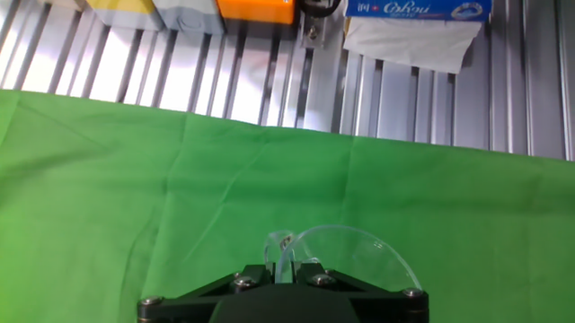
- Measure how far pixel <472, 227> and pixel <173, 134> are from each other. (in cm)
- roughly 31.4 cm
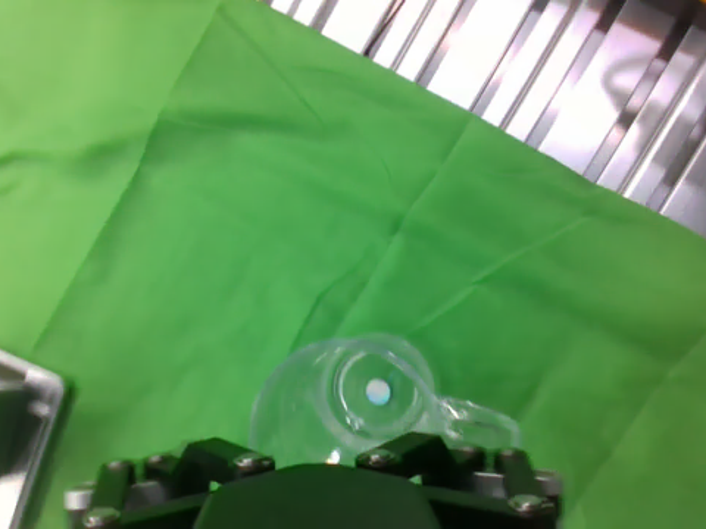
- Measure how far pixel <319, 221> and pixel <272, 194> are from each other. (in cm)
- roughly 3.6 cm
